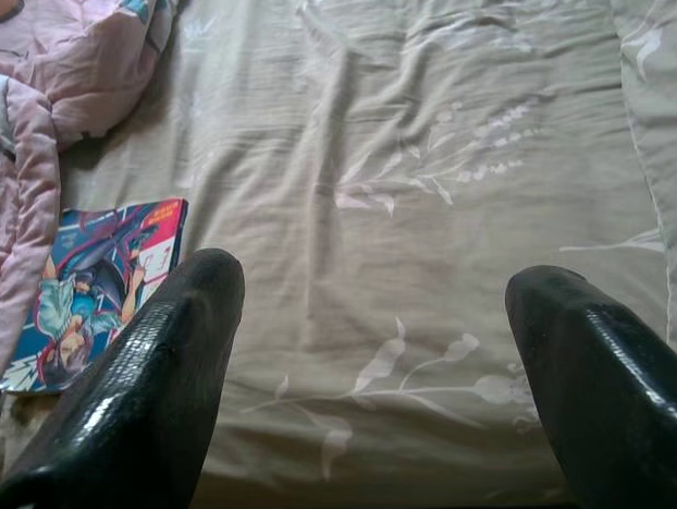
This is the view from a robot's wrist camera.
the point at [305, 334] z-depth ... 15.3 inches
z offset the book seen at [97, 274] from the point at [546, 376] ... 15.0 inches
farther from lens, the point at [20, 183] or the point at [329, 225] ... the point at [20, 183]
